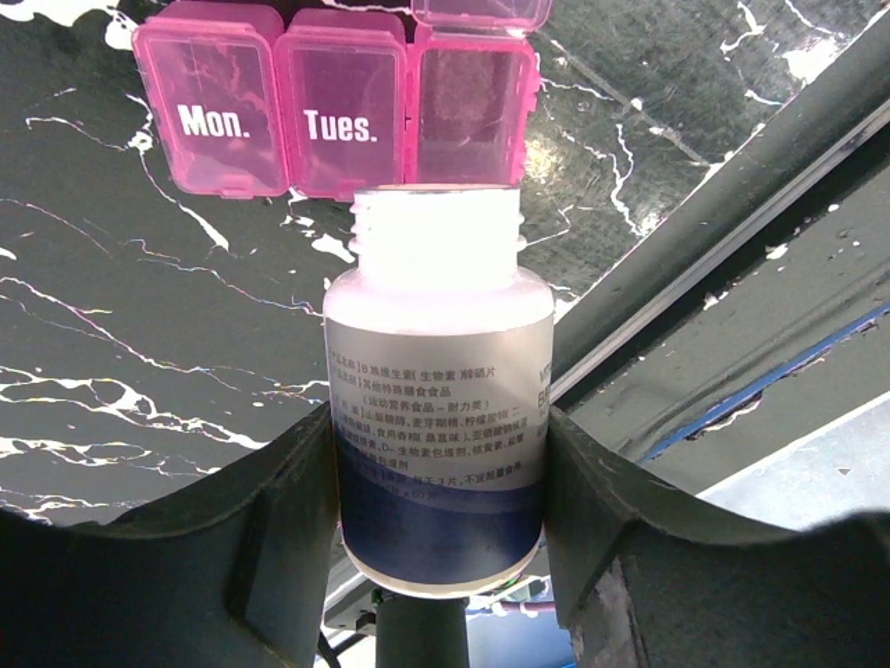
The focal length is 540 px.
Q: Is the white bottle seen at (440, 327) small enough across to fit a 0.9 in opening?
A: no
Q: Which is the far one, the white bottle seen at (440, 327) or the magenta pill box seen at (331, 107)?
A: the magenta pill box
